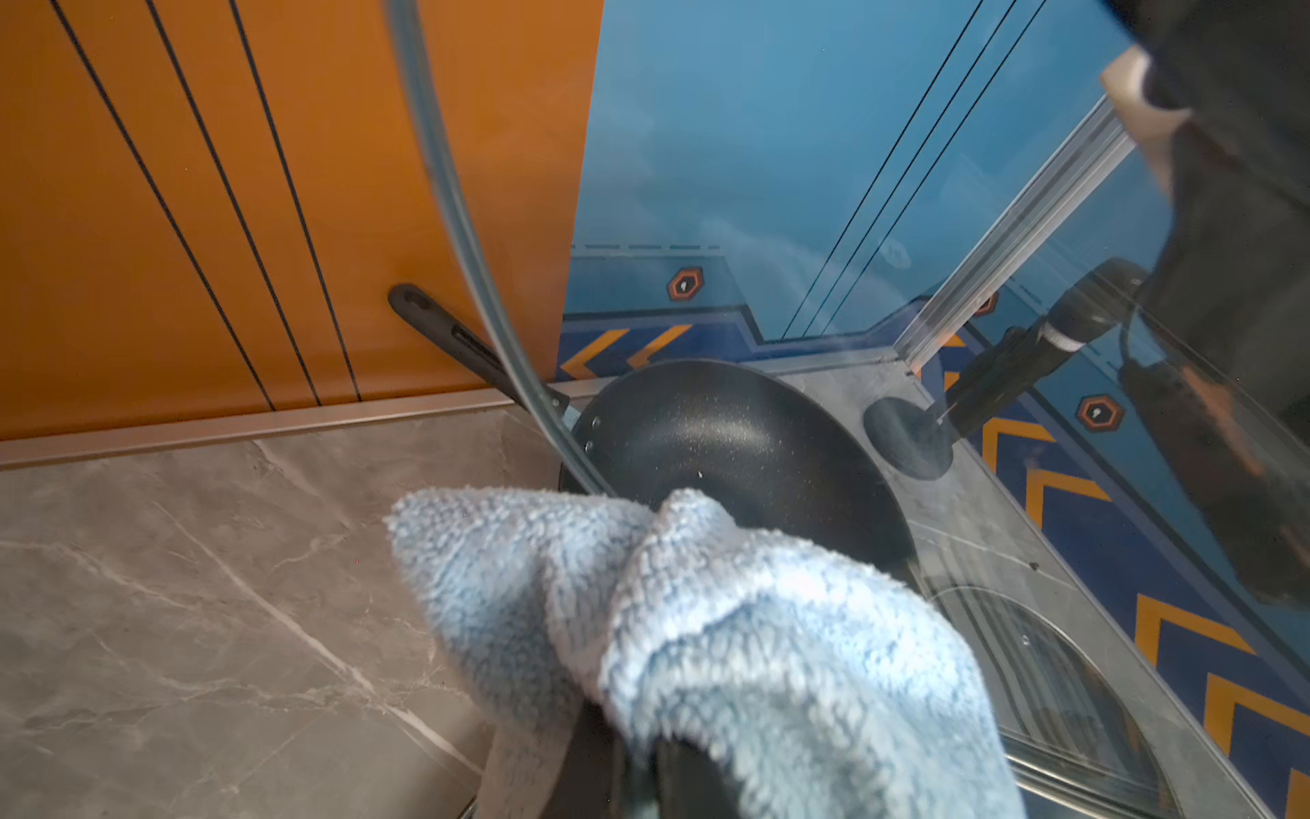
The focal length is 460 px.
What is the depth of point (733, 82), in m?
0.360
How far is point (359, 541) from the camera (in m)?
0.373
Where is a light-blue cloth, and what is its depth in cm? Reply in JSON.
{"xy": [752, 646], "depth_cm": 7.2}
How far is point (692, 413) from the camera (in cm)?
48.2
